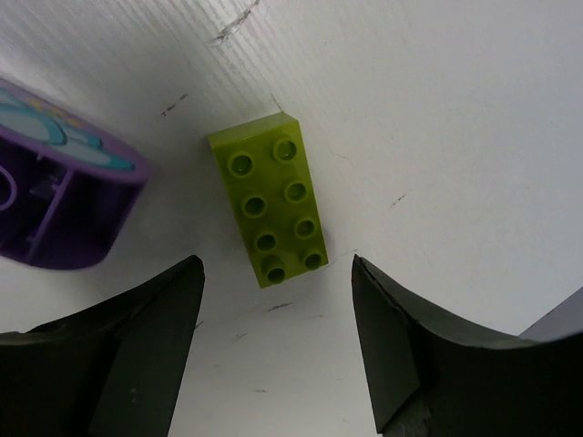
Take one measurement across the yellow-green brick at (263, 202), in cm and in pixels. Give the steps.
Real size ≈ 3.1 cm
Edge pixels: (234, 212), (312, 186)
Apparent size = √((312 − 234)² + (212 − 186)²) = 82 px
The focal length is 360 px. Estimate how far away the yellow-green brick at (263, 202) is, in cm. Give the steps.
Depth = focal length × real size ÷ apparent size = 360 × 3.1 ÷ 82 = 13.6 cm
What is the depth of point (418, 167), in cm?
16.9
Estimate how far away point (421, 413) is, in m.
0.07
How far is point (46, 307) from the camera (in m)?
0.14
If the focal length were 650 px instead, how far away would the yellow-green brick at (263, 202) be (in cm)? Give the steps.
Depth = focal length × real size ÷ apparent size = 650 × 3.1 ÷ 82 = 24.6 cm
